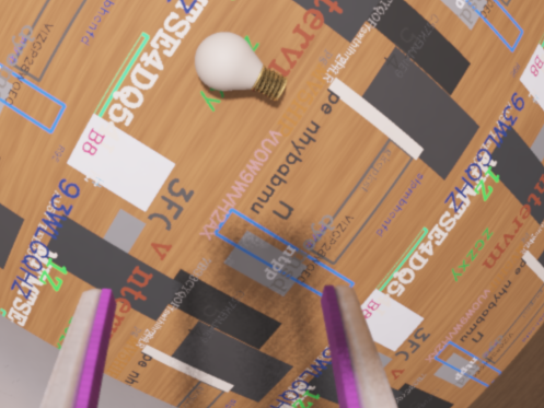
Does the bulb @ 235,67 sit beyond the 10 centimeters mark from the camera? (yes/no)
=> yes
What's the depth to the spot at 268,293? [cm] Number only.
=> 29.9
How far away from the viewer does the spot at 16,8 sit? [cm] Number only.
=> 20.7
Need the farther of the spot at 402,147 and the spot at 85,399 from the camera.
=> spot at 402,147
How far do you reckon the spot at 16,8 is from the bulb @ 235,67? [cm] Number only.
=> 15.7
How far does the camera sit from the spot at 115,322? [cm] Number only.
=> 29.0
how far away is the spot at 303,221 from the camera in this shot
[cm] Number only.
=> 28.4
